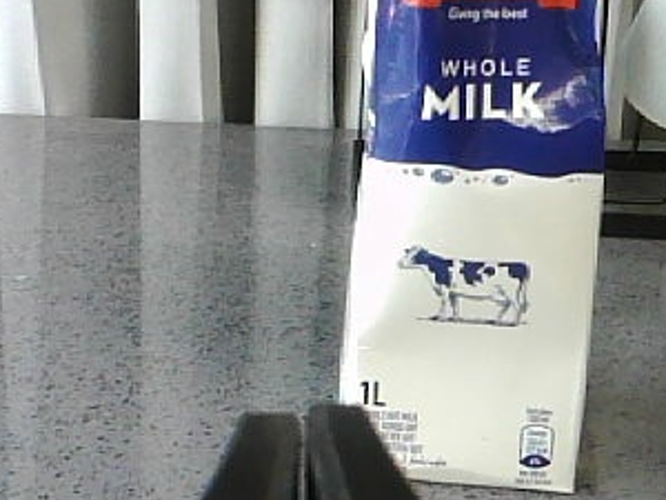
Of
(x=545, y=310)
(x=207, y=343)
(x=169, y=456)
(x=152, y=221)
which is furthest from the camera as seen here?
(x=152, y=221)

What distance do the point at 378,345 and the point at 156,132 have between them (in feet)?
1.461

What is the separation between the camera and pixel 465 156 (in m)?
0.307

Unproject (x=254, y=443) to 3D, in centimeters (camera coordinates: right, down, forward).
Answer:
(-0.8, 1.9, 10.6)

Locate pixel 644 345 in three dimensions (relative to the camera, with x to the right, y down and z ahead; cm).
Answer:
(12.9, 3.9, 45.3)

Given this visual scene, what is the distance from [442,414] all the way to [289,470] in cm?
24.4

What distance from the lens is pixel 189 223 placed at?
1.888 feet

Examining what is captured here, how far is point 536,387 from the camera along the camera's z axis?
335mm

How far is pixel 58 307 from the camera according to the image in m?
0.469

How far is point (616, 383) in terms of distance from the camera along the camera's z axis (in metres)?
0.421

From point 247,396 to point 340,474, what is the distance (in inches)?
12.09

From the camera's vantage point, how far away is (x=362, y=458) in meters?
0.101

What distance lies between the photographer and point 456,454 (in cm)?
34.5

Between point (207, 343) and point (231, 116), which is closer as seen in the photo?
point (207, 343)

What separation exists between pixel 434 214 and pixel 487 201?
1.6 cm

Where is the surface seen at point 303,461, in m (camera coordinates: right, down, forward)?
(-0.003, 0.021, 0.107)

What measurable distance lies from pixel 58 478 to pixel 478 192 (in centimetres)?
16.1

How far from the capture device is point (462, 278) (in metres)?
0.322

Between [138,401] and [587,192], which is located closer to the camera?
[587,192]

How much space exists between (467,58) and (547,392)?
0.107m

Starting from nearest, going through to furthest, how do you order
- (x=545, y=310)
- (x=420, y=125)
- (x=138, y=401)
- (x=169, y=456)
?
1. (x=420, y=125)
2. (x=545, y=310)
3. (x=169, y=456)
4. (x=138, y=401)

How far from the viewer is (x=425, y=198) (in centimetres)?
31.2

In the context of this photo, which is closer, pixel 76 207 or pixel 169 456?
pixel 169 456
